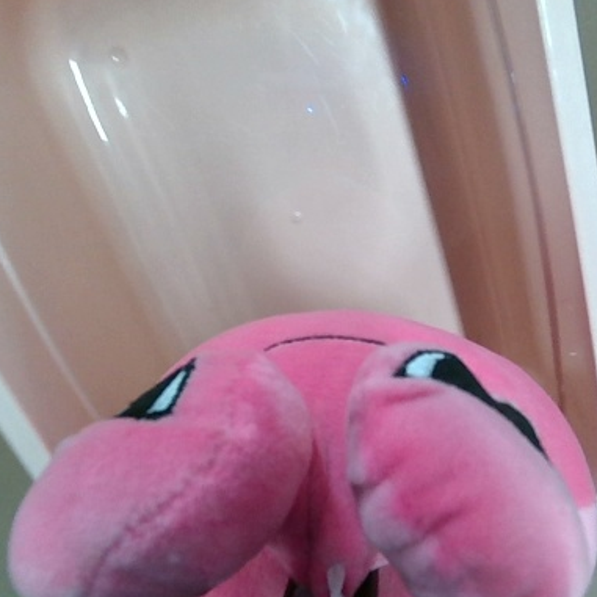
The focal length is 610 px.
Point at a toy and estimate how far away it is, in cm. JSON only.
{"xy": [322, 448], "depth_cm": 14.9}
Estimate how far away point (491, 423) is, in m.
0.130
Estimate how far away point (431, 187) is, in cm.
33.9
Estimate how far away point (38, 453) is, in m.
0.291
